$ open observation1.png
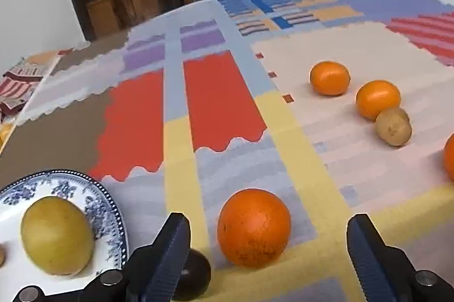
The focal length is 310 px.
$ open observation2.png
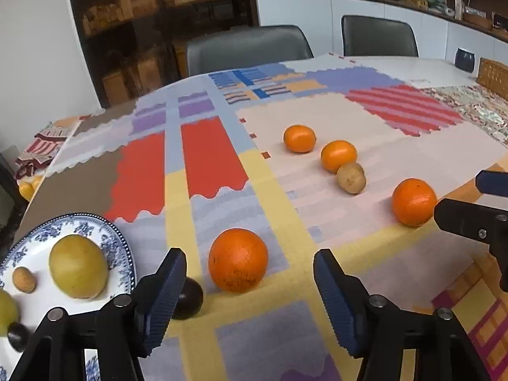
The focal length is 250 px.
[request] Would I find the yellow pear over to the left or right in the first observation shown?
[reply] left
